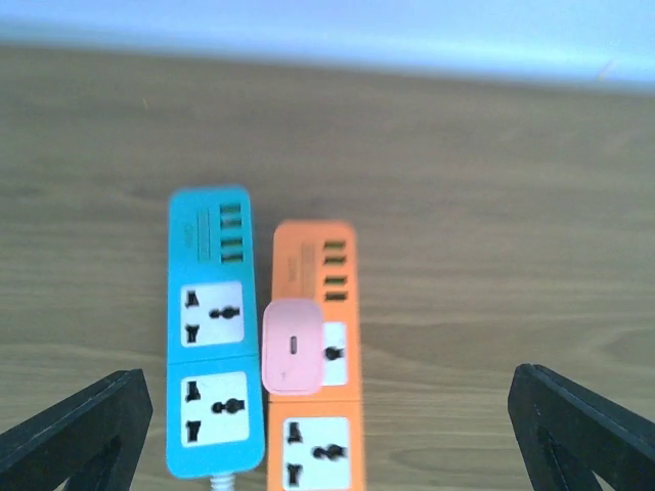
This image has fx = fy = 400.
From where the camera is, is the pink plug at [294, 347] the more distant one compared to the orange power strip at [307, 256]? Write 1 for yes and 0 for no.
0
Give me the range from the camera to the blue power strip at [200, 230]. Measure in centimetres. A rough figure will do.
Roughly 24 centimetres.
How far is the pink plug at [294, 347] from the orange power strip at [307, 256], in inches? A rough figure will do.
Roughly 3 inches.
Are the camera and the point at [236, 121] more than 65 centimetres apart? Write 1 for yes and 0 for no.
0
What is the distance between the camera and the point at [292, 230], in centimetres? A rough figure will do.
Roughly 24 centimetres.
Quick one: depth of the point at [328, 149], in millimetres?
Roughly 299 millimetres.
